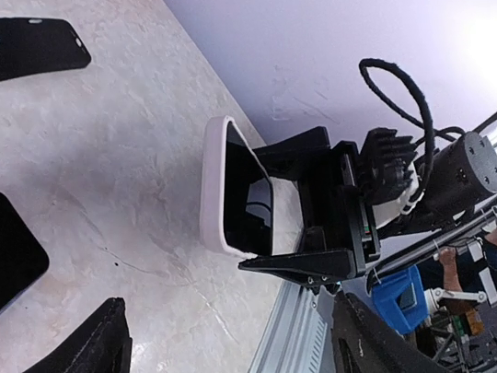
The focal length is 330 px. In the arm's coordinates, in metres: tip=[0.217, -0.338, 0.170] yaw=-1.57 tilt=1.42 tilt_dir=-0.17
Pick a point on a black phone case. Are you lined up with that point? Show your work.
Black phone case: at (28, 46)
Spot straight below the gripper: (46, 359)
Error right in the image ≈ -0.145 m
Error up in the image ≈ 0.252 m
Image right, in the arm's axes = (cos(yaw), sin(yaw)) = (cos(-1.57), sin(-1.57)) = (0.001, -1.000)
Image up, in the arm's axes = (-sin(yaw), cos(yaw)) = (1.000, 0.001)
Move = error right · image right + error up · image up = -0.145 · (0.001, -1.000) + 0.252 · (1.000, 0.001) = (0.252, 0.145) m
Goal = tip + move = (0.217, -0.338) + (0.252, 0.145) = (0.469, -0.193) m
Distance to move = √(0.252² + 0.145²) = 0.291 m
Lined up (within 0.02 m)? 0.291 ≥ 0.02, so no
